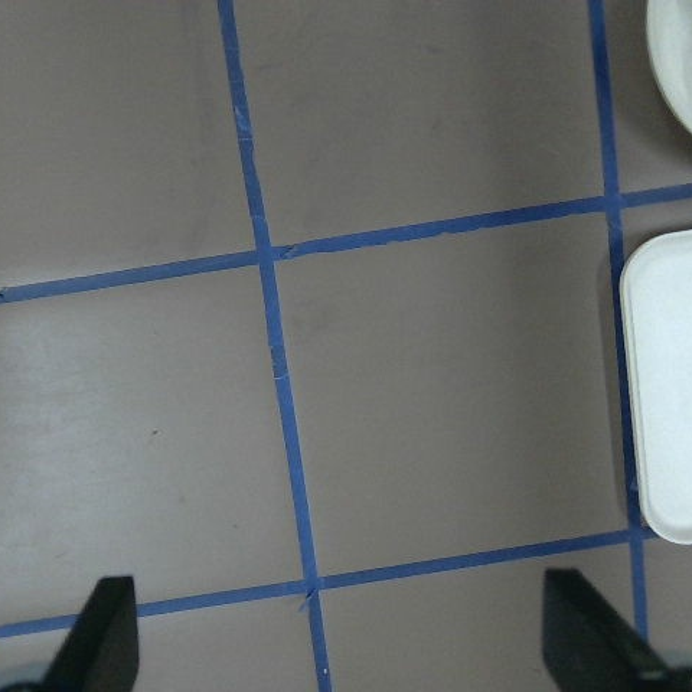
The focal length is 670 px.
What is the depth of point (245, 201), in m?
0.451
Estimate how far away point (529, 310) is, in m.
0.464
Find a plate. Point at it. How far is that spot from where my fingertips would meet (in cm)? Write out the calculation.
Where the fingertips would meet: pixel (334, 587), depth ~ 16.0 cm
Plate: pixel (681, 289), depth ~ 46.3 cm
Ahead = object depth - fingertip depth = 46.3 - 16.0 = 30.3 cm
Right of the fingertips ~ 26.2 cm
Down from the fingertips ~ -9.7 cm
Total distance = sqrt(ahead**2 + right**2 + down**2) = sqrt(30.3**2 + 26.2**2 + (-9.7)**2) = 41.2 cm
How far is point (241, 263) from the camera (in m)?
0.456
